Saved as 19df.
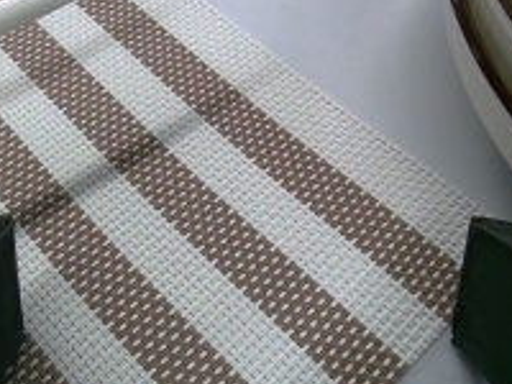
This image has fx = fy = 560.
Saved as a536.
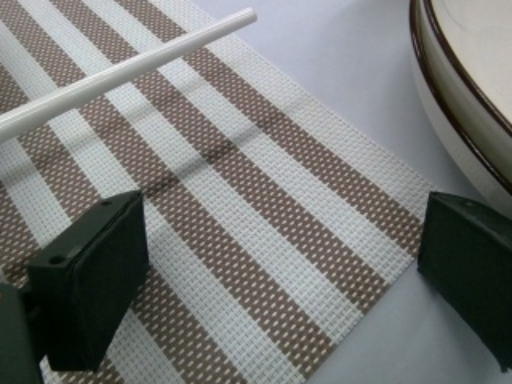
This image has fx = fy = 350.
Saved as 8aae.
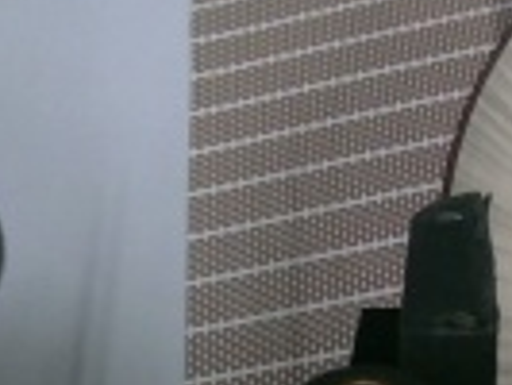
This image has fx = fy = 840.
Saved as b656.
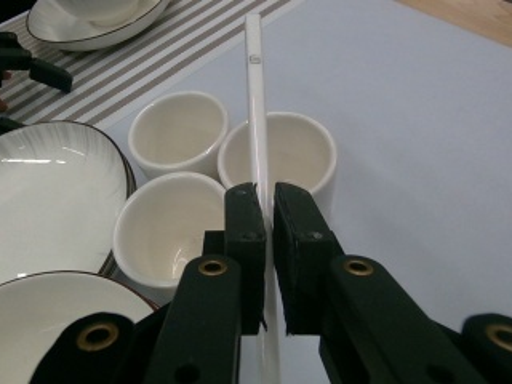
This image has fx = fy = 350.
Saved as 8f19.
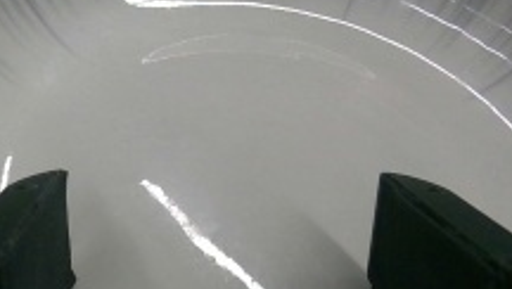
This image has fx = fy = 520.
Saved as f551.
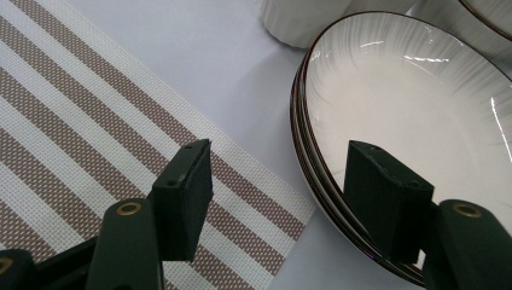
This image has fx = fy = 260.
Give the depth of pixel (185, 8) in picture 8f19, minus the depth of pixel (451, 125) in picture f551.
-4.0 centimeters
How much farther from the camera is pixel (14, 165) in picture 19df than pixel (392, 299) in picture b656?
5.0 centimeters
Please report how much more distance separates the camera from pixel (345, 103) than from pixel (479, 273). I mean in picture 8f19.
8.5 centimeters
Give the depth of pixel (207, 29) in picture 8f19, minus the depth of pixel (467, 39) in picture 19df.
6.6 centimeters
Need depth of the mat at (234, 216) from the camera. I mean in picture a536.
10.7 centimeters
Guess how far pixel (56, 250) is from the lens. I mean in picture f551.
12.3 centimeters
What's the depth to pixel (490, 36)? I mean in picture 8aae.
21.4 centimeters
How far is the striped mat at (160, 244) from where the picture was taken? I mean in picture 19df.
10.6 centimeters
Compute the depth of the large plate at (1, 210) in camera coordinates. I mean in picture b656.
26.7 centimeters
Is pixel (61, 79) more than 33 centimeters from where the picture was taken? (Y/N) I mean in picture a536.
N
